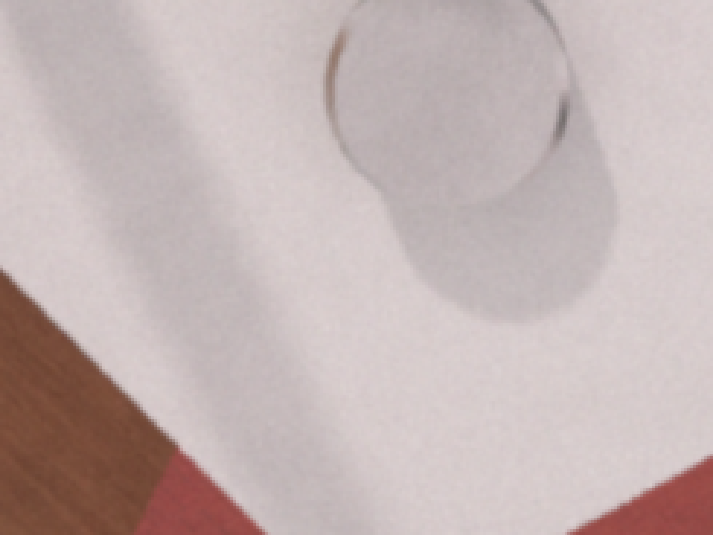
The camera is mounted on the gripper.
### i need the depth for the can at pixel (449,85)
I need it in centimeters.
36.3 cm

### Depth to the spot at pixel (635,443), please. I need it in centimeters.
45.3 cm

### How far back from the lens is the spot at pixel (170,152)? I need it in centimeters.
42.4 cm

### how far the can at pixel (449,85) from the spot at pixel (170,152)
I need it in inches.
4.8 in

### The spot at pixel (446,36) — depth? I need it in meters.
0.356 m

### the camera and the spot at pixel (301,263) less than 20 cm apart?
No

